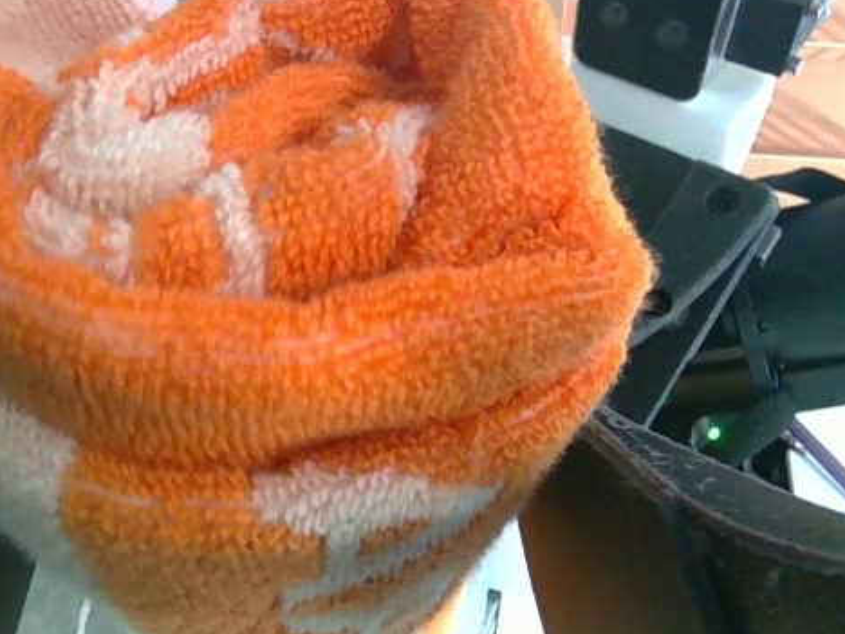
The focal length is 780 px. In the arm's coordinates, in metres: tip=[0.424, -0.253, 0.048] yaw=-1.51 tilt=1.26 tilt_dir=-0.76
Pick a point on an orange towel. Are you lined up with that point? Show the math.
Orange towel: at (275, 259)
Spot straight below the gripper: (109, 349)
Gap right in the image ≈ -0.060 m (as if seen from straight overhead; perspective puts the point's pixel right of the landing spot)
Gap up in the image ≈ 0.033 m
Image right, in the arm's axes = (cos(yaw), sin(yaw)) = (cos(-1.51), sin(-1.51)) = (0.061, -0.998)
Image up, in the arm's axes = (-sin(yaw), cos(yaw)) = (0.998, 0.061)
Move = gap right · image right + gap up · image up = -0.060 · (0.061, -0.998) + 0.033 · (0.998, 0.061) = (0.029, 0.062) m
Goal = tip + move = (0.424, -0.253) + (0.029, 0.062) = (0.453, -0.191) m
Length of the move = √(0.029² + 0.062²) = 0.068 m
Lined up (within 0.02 m)? 0.068 ≥ 0.02, so no
